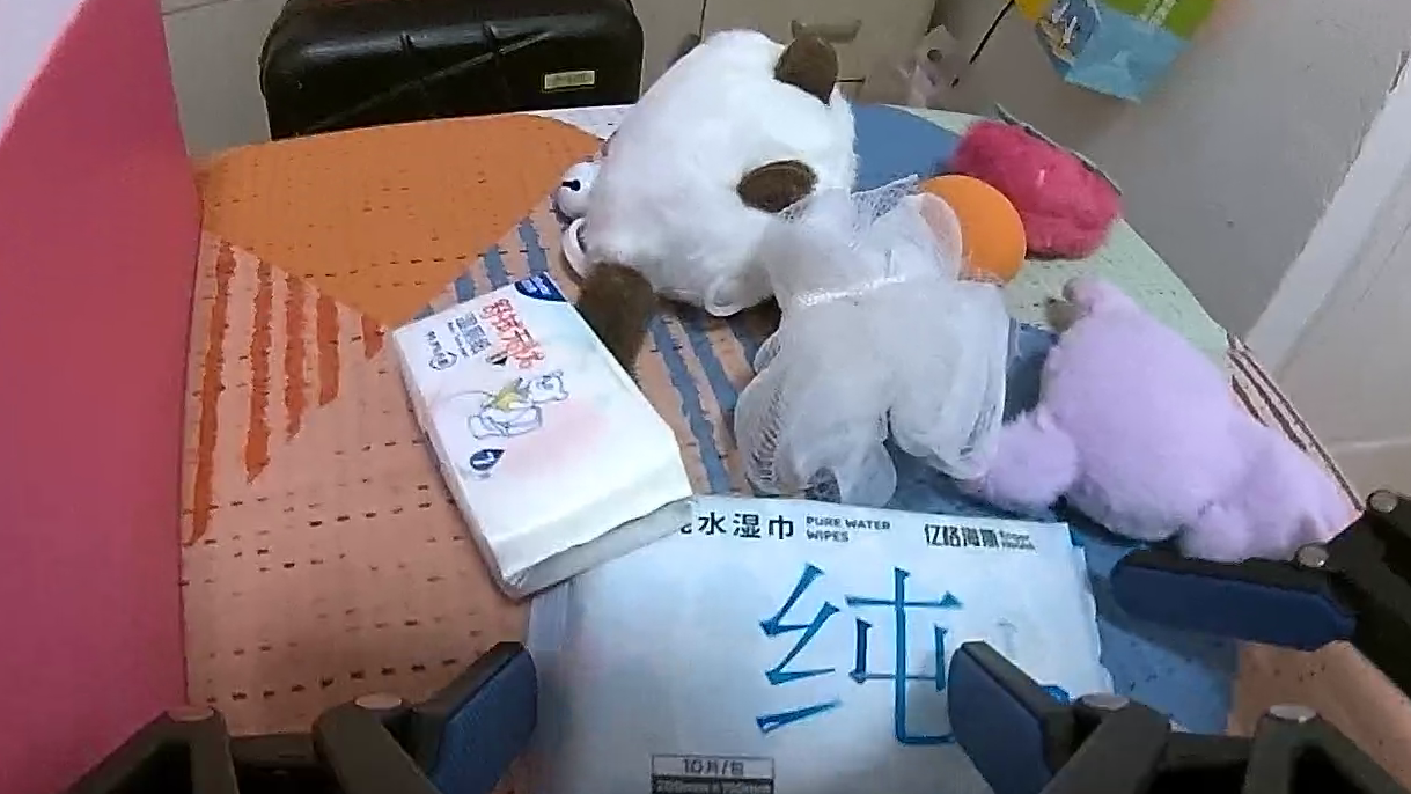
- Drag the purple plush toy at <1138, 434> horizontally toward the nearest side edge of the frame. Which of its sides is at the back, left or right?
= left
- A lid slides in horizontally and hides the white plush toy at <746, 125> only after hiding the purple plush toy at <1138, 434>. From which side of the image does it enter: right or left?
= right
